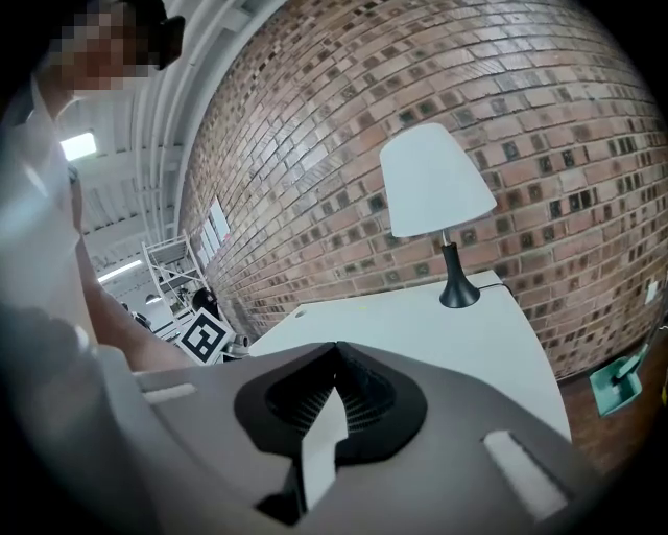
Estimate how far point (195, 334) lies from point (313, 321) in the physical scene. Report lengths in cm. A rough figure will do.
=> Just about 43 cm.
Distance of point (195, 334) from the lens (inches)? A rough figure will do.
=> 6 in or so.
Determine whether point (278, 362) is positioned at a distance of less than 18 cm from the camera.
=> Yes
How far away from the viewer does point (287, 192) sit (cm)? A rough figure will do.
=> It's about 60 cm away.
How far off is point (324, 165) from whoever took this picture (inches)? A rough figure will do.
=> 19 in, roughly.
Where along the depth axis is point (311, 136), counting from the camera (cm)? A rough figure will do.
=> Somewhere near 46 cm.
